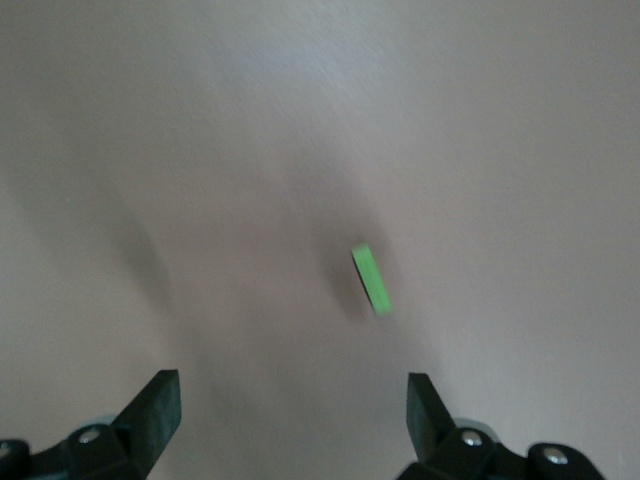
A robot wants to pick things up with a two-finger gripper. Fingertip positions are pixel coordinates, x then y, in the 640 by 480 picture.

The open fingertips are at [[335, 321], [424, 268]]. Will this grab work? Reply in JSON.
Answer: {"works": true}

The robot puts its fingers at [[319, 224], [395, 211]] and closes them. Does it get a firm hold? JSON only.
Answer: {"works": false, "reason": "misses"}

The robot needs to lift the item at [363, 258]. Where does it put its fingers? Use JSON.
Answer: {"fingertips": [[340, 288], [400, 264]]}

